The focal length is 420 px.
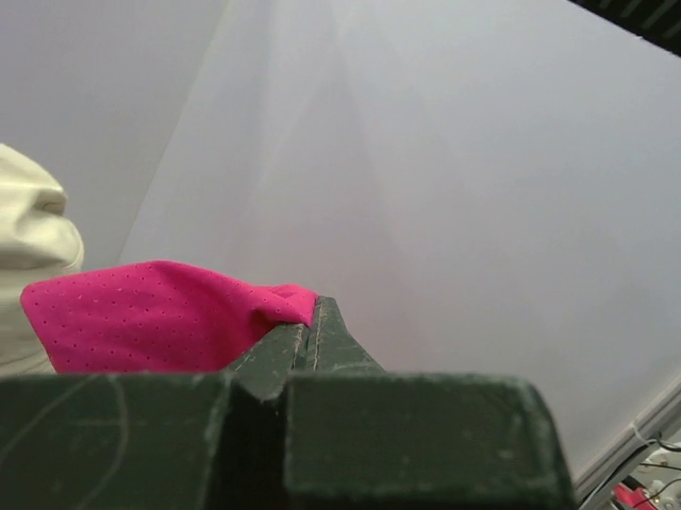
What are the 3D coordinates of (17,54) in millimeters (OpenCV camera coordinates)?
(-444, -289, 584)

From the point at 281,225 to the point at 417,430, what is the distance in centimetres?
82.5

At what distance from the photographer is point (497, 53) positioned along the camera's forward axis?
2.195 ft

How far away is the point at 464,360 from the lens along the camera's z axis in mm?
757

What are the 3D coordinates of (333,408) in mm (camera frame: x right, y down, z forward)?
(0, 12, 32)

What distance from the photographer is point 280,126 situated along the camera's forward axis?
2.677ft

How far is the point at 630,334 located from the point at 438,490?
2.606ft

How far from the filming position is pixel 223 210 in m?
0.887

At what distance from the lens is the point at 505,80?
0.670 m

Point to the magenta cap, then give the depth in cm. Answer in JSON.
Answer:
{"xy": [160, 319], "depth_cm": 13.0}

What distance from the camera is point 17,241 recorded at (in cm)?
26.9

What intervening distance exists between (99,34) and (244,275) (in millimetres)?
493

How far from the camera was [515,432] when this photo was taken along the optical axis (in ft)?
0.101

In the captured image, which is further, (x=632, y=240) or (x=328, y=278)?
(x=328, y=278)

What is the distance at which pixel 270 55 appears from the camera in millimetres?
802

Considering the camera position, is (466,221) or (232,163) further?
(232,163)

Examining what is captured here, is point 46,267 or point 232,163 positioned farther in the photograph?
point 232,163

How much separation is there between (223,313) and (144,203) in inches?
36.71
